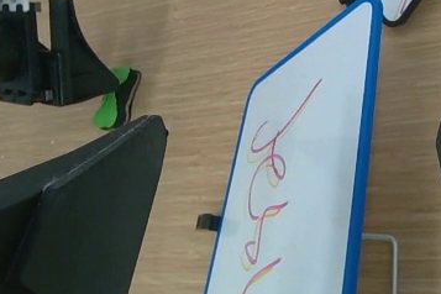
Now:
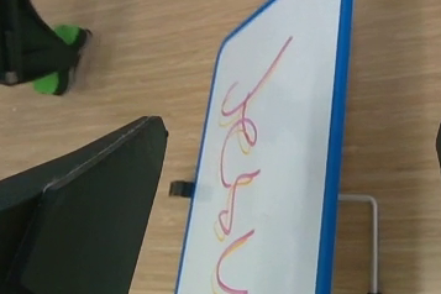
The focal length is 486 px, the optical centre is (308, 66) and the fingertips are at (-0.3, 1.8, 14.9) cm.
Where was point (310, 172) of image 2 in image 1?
[336, 203]
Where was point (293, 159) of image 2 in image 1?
[320, 191]
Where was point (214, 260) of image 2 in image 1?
[239, 288]
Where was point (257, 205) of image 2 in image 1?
[284, 235]
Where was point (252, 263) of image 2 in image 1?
[278, 290]
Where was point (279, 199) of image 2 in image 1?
[306, 228]
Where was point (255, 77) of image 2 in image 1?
[285, 116]
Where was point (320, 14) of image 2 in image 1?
[349, 59]
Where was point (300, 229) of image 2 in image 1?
[326, 255]
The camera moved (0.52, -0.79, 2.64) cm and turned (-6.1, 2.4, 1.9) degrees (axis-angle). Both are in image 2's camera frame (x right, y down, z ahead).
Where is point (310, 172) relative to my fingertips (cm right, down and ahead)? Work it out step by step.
In image 1: (336, 203)
Lens distortion: small
With the camera's turn undone = (336, 203) rotated by (6.1, -2.4, -1.9) degrees = (319, 148)
Disparity in y = 148 - 172 = -24 px
Pixels from centre = 148 - 66 = 82 px
Depth = (focal length * move down - pixels from centre * move ahead) / disparity = (486 * (-0.79) - 82 * 2.64) / (-24) = (-383.94 - 216.48) / (-24) = -600.42 / (-24) = 25.0 cm
Right of the camera = (x - centre x) * depth / focal length = (310 - 308) * 25.0 / 486 = 0.1 cm
Down from the camera = (y - centre y) * depth / focal length = (172 - 66) * 25.0 / 486 = 5.5 cm
From the fingertips = (right, down, depth) - fingertips = (0.1, 5.5, 25.0) - (-0.3, 1.8, 14.9) = (0.4, 3.7, 10.1) cm
Between the fingers? no
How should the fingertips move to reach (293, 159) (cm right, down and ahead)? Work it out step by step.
In image 1: (320, 191)
Lens distortion: small
With the camera's turn undone = (320, 191) rotated by (6.1, -2.4, -1.9) degrees = (303, 137)
Disparity in y = 137 - 159 = -22 px
Pixels from centre = 137 - 66 = 71 px
Depth = (focal length * move down - pixels from centre * move ahead) / disparity = (486 * (-0.79) - 71 * 2.64) / (-22) = (-383.94 - 187.44) / (-22) = -571.38 / (-22) = 26.0 cm
Right of the camera = (x - centre x) * depth / focal length = (293 - 308) * 26.0 / 486 = -0.8 cm
Down from the camera = (y - centre y) * depth / focal length = (159 - 66) * 26.0 / 486 = 5.0 cm
From the fingertips = (right, down, depth) - fingertips = (-0.8, 5.0, 26.0) - (-0.3, 1.8, 14.9) = (-0.5, 3.2, 11.1) cm
Between the fingers? no
